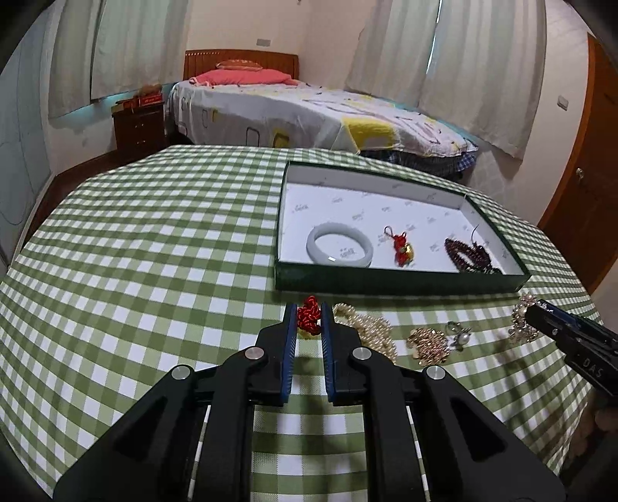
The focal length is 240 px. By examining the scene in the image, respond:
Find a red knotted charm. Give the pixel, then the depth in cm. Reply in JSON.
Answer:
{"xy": [309, 319], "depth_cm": 11.8}

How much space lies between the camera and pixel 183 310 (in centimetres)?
16.5

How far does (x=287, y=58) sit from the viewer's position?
2082 millimetres

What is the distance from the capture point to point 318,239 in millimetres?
251

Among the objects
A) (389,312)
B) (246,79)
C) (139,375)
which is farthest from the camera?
(246,79)

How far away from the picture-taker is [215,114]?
0.963 meters

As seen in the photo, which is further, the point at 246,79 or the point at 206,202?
the point at 246,79

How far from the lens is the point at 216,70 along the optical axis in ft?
5.055

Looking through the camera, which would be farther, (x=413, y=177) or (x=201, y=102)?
(x=201, y=102)

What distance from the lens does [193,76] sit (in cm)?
157.7

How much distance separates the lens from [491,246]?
295 millimetres

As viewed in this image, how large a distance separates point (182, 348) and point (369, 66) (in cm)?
227.2

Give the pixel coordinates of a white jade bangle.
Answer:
(340,250)

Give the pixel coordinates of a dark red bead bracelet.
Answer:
(466, 257)

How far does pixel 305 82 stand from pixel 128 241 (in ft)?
9.226

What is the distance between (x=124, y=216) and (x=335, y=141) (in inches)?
18.87

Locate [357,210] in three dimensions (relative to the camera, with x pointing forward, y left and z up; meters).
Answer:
(0.310, -0.063, 0.052)

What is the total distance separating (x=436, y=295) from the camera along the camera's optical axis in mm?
214

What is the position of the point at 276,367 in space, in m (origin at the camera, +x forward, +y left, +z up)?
(0.069, 0.011, -0.038)

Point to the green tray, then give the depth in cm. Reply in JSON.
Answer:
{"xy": [386, 278], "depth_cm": 18.8}

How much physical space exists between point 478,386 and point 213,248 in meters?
0.278
